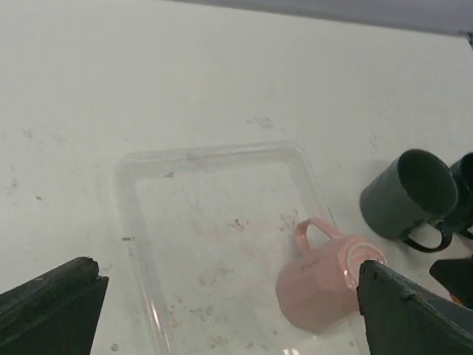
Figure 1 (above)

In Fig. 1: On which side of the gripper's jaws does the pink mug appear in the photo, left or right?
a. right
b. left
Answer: a
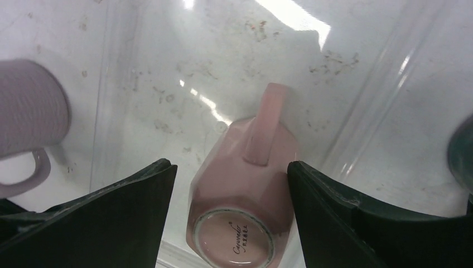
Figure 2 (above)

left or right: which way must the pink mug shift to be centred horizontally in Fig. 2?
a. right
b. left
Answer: a
